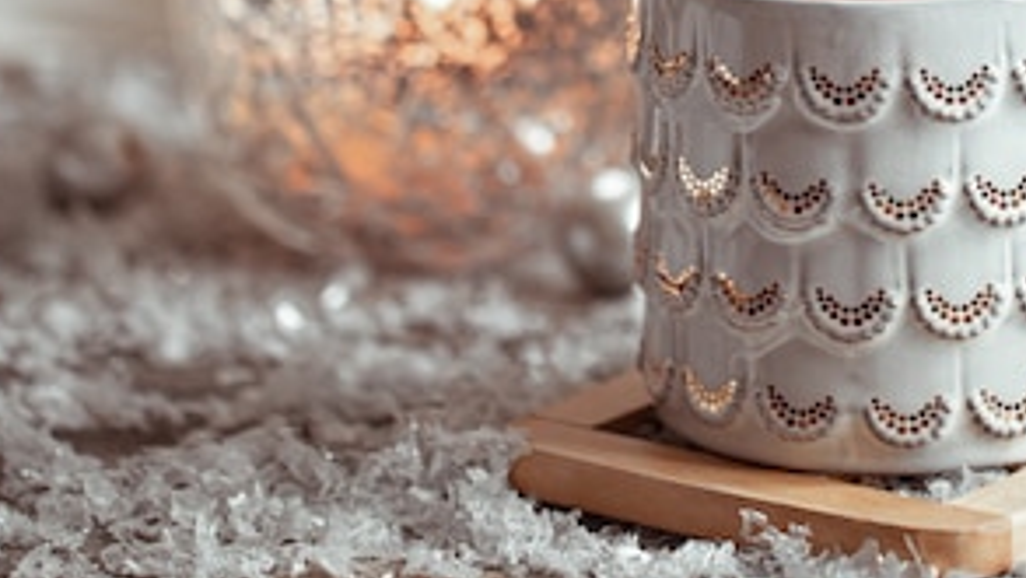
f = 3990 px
the white ceramic mug seen at (926,180) z-depth: 0.654 m
far object the wooden coaster seen at (884,516) vs the glass candle holder seen at (414,47): The glass candle holder
further back: the surface at (477,99) or the surface at (926,313): The surface at (477,99)
which farther the surface at (744,176) vs the surface at (29,243): The surface at (29,243)
measured distance the wooden coaster seen at (884,516) to the surface at (477,99): 0.185 m
